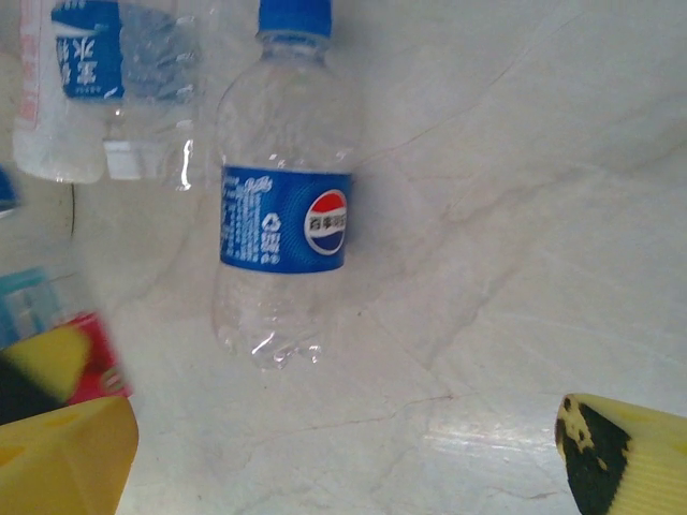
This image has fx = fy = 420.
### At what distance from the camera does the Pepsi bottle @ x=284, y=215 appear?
16.4 cm.

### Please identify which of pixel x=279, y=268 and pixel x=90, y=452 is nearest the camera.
Pixel x=90, y=452.

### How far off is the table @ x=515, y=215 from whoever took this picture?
16.4 cm.

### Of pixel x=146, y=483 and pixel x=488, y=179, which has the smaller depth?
Pixel x=488, y=179.

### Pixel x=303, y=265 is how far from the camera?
17.2 cm.

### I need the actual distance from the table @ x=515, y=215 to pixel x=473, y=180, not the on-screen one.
2.1 cm.

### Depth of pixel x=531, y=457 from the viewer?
17.9 cm.

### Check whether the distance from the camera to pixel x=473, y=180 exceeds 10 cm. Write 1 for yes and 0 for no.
1

